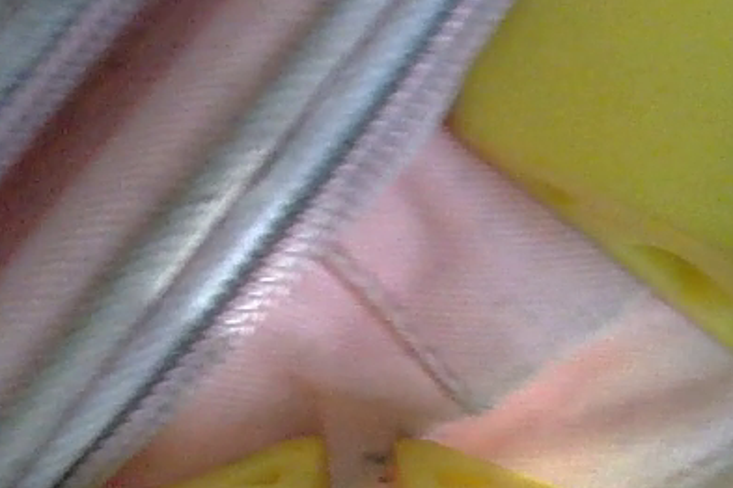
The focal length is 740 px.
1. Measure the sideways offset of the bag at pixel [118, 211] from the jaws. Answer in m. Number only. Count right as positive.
-0.023
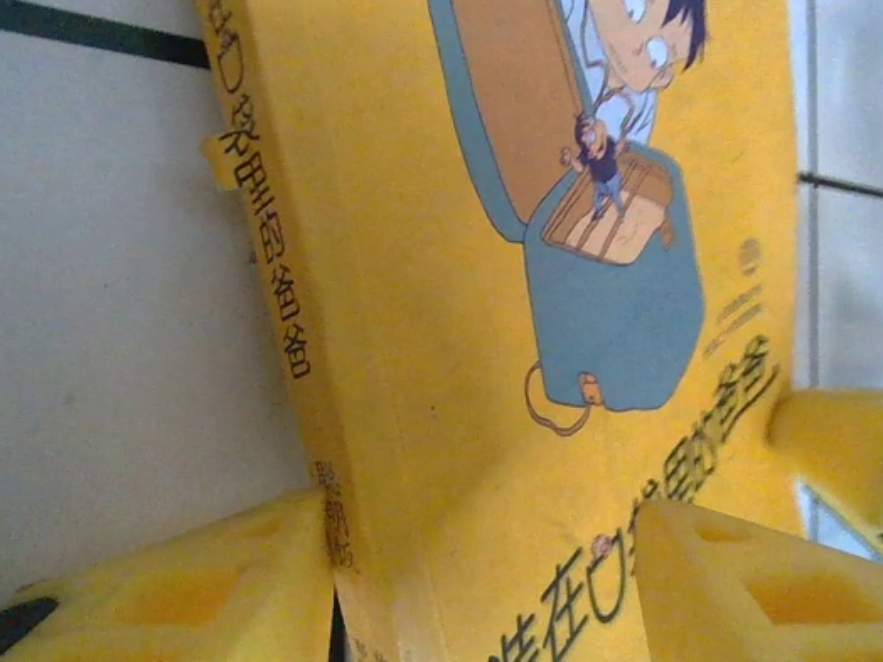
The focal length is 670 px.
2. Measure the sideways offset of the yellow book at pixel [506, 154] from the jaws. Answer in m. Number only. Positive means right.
0.003
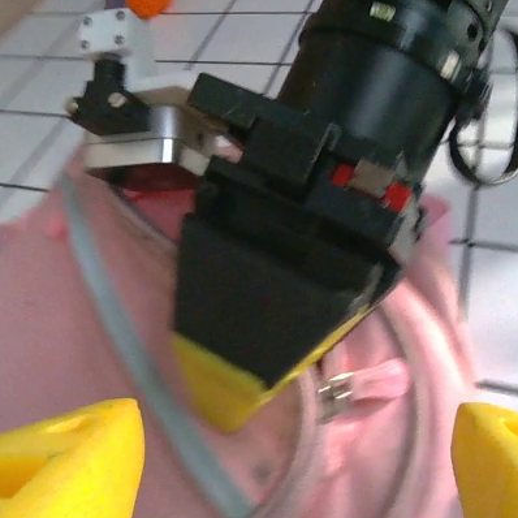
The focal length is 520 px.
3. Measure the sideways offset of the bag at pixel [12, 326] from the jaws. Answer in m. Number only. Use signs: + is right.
-0.144
